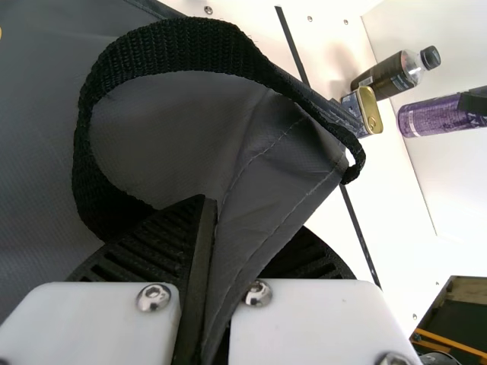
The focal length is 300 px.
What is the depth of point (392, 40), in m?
0.723
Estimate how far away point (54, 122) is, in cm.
24.4
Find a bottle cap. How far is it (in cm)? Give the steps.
Pixel: (430, 55)
Opposite edges: (426, 48), (435, 67)
Size in pixels = √((435 - 426)² + (67 - 48)²) = 21 px
Physical size ≈ 4.0 cm
Distance from the camera = focal length × physical size / size in pixels = 300 × 4.0 / 21 = 57.1 cm
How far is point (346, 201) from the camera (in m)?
0.579
